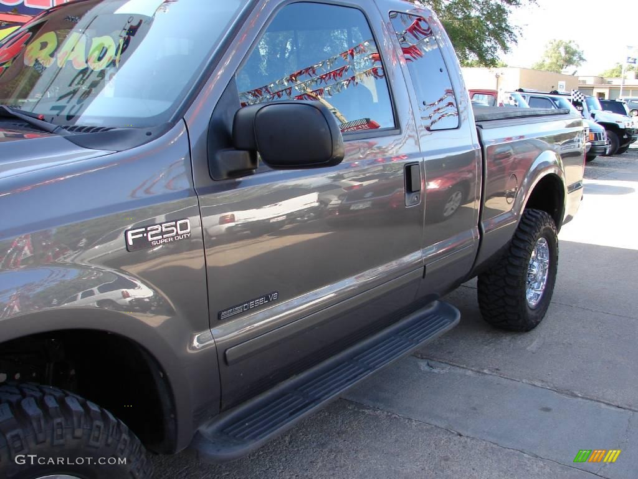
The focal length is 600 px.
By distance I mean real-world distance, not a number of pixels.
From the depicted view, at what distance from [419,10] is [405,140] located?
0.88 m

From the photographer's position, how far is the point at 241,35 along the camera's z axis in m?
2.08

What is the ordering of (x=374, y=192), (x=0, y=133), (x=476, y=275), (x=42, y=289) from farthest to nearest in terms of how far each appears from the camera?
(x=476, y=275)
(x=374, y=192)
(x=0, y=133)
(x=42, y=289)

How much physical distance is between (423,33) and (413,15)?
12 centimetres

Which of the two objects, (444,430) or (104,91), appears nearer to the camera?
(104,91)

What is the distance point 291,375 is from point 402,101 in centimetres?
135

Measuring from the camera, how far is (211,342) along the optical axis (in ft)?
6.41

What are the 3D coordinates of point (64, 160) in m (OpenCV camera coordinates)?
(-0.69, -0.22, 1.65)

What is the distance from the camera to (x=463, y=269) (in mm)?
3416

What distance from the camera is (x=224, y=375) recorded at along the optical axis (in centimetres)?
205

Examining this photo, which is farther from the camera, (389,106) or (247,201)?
(389,106)

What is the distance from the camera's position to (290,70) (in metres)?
2.35

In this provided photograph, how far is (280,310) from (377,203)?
666 mm

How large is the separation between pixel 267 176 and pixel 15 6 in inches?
230

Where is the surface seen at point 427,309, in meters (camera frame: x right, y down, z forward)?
(0.61, 0.39, 3.40)

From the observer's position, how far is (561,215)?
4.44 m

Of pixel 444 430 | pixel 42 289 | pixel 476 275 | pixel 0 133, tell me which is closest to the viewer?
pixel 42 289

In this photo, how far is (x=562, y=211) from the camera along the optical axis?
4.42m

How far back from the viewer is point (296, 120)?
1.82 meters

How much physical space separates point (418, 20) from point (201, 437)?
91.3 inches

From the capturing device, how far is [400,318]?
3.16 m

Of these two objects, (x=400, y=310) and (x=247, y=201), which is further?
(x=400, y=310)

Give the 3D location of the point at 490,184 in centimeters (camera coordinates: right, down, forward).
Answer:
(98, -31, 345)
